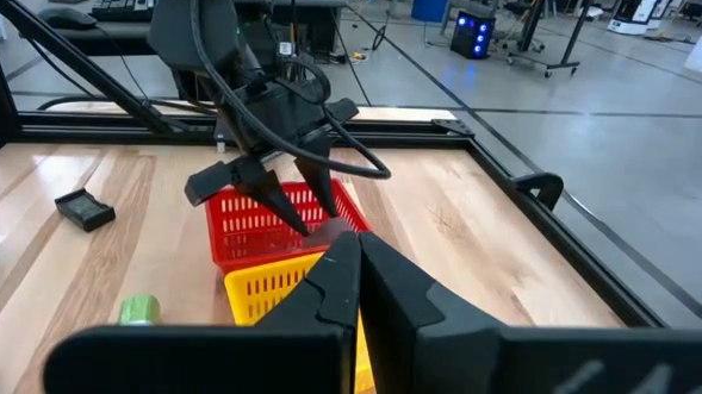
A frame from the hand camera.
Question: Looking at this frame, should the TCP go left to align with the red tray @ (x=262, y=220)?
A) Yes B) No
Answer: A)

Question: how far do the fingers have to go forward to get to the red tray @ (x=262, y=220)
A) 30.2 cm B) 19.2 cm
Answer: A)

